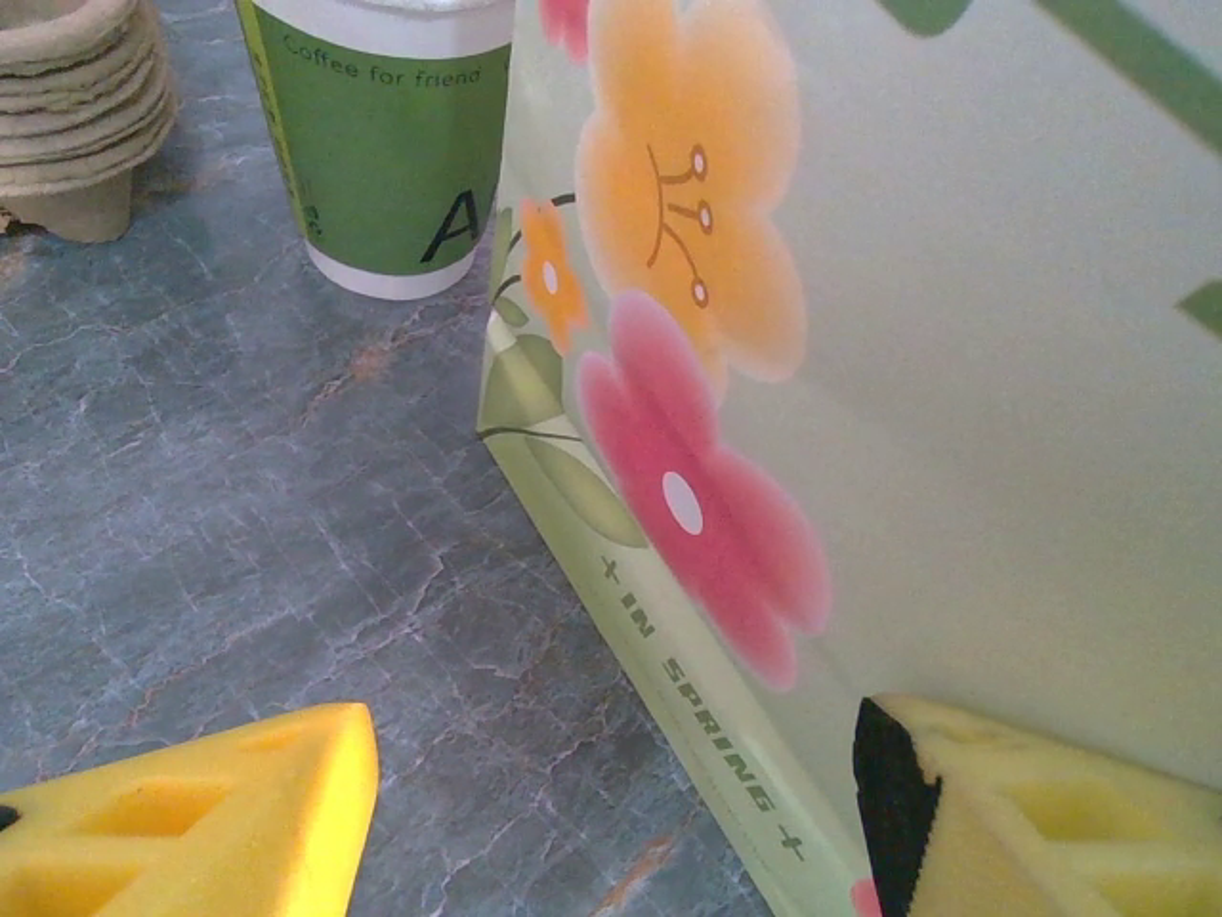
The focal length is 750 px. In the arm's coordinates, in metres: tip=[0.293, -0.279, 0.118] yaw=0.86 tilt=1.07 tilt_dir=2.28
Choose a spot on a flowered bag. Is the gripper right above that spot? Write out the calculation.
Flowered bag: pixel (850, 411)
Where the gripper would land: (498, 847)
Gap right in the picture ~ 0.021 m
Gap up in the picture ~ 0.031 m
Picture right, in the arm's axes = (cos(yaw), sin(yaw)) = (cos(0.86), sin(0.86)) = (0.652, 0.758)
Picture up, in the arm's axes = (-sin(yaw), cos(yaw)) = (-0.758, 0.652)
Move = gap right * picture right + gap up * picture up = 0.021 * (0.652, 0.758) + 0.031 * (-0.758, 0.652) = (-0.010, 0.036) m
Goal = tip + move = (0.293, -0.279) + (-0.010, 0.036) = (0.283, -0.243) m
Length of the move = sqrt((-0.010)**2 + 0.036**2) = 0.037 m
Lined up (within 0.02 m)? 0.037 >= 0.02, so no
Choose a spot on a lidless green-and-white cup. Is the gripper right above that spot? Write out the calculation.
Lidless green-and-white cup: pixel (384, 90)
Where the gripper would land: (498, 847)
Gap right in the picture ~ -0.053 m
Gap up in the picture ~ 0.155 m
Picture right, in the arm's axes = (cos(yaw), sin(yaw)) = (cos(0.86), sin(0.86)) = (0.652, 0.758)
Picture up, in the arm's axes = (-sin(yaw), cos(yaw)) = (-0.758, 0.652)
Move = gap right * picture right + gap up * picture up = -0.053 * (0.652, 0.758) + 0.155 * (-0.758, 0.652) = (-0.152, 0.061) m
Goal = tip + move = (0.293, -0.279) + (-0.152, 0.061) = (0.141, -0.218) m
Length of the move = sqrt((-0.152)**2 + 0.061**2) = 0.164 m
Lined up (within 0.02 m)? 0.164 >= 0.02, so no
